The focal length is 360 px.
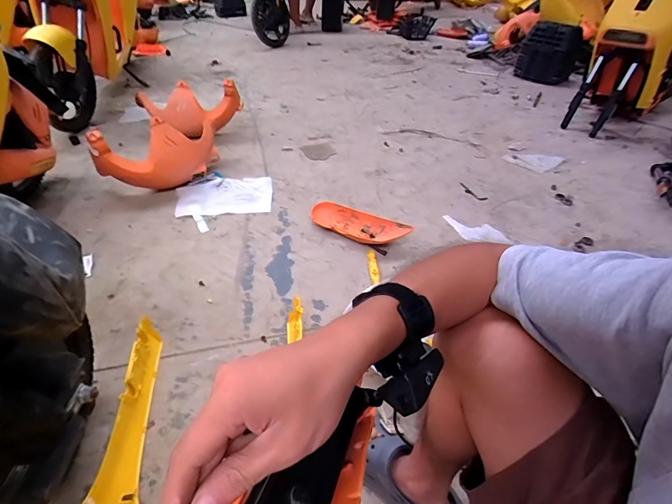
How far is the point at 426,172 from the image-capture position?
4.882ft

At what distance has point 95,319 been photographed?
887 millimetres

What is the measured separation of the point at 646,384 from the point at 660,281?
0.265 feet

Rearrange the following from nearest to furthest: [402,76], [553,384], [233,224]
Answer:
[553,384], [233,224], [402,76]

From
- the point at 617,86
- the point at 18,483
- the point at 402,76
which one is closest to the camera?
the point at 18,483

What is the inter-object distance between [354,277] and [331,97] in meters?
1.484

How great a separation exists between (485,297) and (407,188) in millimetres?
1077

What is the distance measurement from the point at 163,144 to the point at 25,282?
3.258 ft

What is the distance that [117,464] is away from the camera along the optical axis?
0.604 m

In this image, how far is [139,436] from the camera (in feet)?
2.186

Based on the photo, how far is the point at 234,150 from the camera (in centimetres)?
154.6

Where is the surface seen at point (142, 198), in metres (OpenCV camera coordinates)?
(-0.672, -0.187, 1.255)

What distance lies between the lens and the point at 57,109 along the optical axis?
1.116 m

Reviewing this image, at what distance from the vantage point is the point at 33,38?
1.373m

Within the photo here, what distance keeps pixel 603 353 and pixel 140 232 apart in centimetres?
118.8

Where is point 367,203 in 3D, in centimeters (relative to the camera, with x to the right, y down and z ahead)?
(11.2, -17.4, 129.8)

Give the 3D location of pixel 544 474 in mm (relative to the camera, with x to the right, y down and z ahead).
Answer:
(188, 200, 324)

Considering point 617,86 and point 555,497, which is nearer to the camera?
point 555,497

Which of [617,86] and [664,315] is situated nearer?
[664,315]

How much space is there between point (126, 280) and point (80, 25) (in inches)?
50.91

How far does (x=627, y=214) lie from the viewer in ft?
4.213

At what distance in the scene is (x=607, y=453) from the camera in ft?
1.040

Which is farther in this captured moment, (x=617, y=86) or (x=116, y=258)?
(x=617, y=86)
